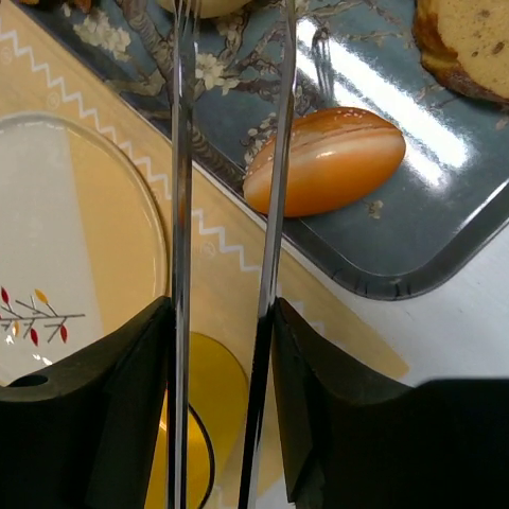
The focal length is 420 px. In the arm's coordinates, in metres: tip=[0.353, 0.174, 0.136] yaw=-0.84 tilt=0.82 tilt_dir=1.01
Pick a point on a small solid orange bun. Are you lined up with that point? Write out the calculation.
Small solid orange bun: at (325, 158)
Spot straight below the gripper: (281, 269)
Gap right in the image ~ 0.030 m
Gap up in the image ~ 0.059 m
Image right, in the arm's axes = (cos(yaw), sin(yaw)) = (cos(-0.84), sin(-0.84)) = (0.667, -0.745)
Image up, in the arm's axes = (-sin(yaw), cos(yaw)) = (0.745, 0.667)
Move = gap right * image right + gap up * image up = 0.030 * (0.667, -0.745) + 0.059 * (0.745, 0.667) = (0.064, 0.017) m
Target = tip + move = (0.353, 0.174) + (0.064, 0.017) = (0.417, 0.191) m
Length of the move = sqrt(0.064**2 + 0.017**2) = 0.066 m
Lined up (within 0.02 m)? 0.066 >= 0.02, so no
